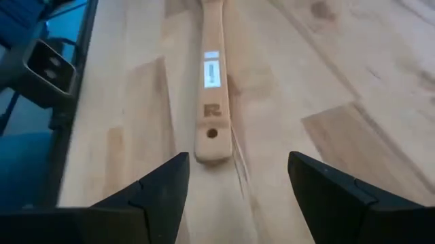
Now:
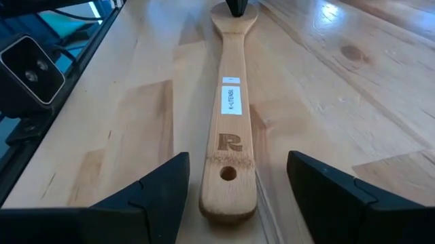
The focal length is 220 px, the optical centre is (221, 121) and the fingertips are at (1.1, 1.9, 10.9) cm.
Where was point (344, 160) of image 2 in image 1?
[296, 115]
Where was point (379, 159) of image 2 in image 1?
[321, 111]
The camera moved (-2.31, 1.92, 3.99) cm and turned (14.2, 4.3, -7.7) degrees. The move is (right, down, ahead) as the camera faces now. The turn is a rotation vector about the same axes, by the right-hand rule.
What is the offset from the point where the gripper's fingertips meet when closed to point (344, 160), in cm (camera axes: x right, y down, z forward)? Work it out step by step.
Match in image 1: (296, 115)
Lens distortion: small
With the camera's turn undone = (296, 115) rotated by (-14.2, -4.3, 7.7) degrees = (276, 179)
Disparity in x = 276 - 344 = -68 px
Pixels from centre = 276 - 221 = 55 px
Depth = (focal length * move right - pixels from centre * move ahead) / disparity = (220 * (-2.31) - 55 * 3.99) / (-68) = (-508.2 - 219.45) / (-68) = -727.65 / (-68) = 10.7 cm
Right of the camera = (x - centre x) * depth / focal length = (344 - 221) * 10.7 / 220 = 6.0 cm
Down from the camera = (y - centre y) * depth / focal length = (160 - 121) * 10.7 / 220 = 1.9 cm
Offset = (right, down, depth) - fingertips = (6.0, 1.9, 10.7) - (1.1, 1.9, 10.9) = (4.9, 0.0, -0.2) cm
If I closed now, would that point be between the fingertips? maybe
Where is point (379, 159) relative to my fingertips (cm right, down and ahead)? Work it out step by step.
Match in image 1: (321, 111)
Lens distortion: small
With the camera's turn undone = (321, 111) rotated by (-14.2, -4.3, 7.7) degrees = (301, 178)
Disparity in x = 301 - 379 = -78 px
Pixels from centre = 301 - 221 = 80 px
Depth = (focal length * move right - pixels from centre * move ahead) / disparity = (220 * (-2.31) - 80 * 3.99) / (-78) = (-508.2 - 319.2) / (-78) = -827.4 / (-78) = 10.6 cm
Right of the camera = (x - centre x) * depth / focal length = (379 - 221) * 10.6 / 220 = 7.6 cm
Down from the camera = (y - centre y) * depth / focal length = (159 - 121) * 10.6 / 220 = 1.8 cm
Offset = (right, down, depth) - fingertips = (7.6, 1.8, 10.6) - (1.1, 1.9, 10.9) = (6.5, -0.1, -0.3) cm
If I closed now, would that point be between the fingertips? no
